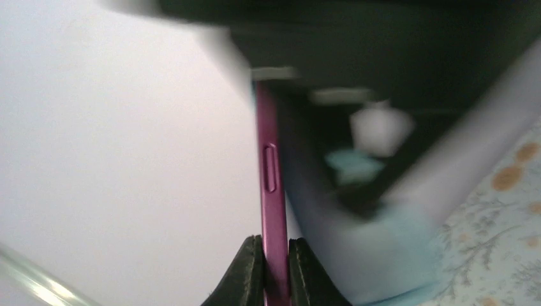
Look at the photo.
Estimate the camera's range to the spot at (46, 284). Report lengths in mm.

574 millimeters

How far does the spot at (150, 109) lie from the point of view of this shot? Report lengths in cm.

46.6 centimeters

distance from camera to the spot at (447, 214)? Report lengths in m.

0.417 meters

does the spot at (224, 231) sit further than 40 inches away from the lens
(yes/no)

no

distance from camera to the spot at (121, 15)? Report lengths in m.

0.441 meters

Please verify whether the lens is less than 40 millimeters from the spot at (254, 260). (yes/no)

no

